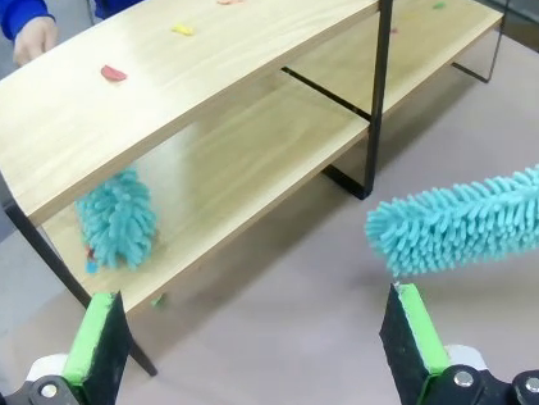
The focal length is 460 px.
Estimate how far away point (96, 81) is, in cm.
40.2
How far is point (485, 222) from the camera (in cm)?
46.2
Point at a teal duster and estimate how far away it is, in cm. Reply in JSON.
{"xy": [115, 221], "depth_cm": 45.3}
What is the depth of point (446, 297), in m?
0.58
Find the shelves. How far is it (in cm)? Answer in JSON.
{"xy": [234, 31], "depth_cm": 43.1}
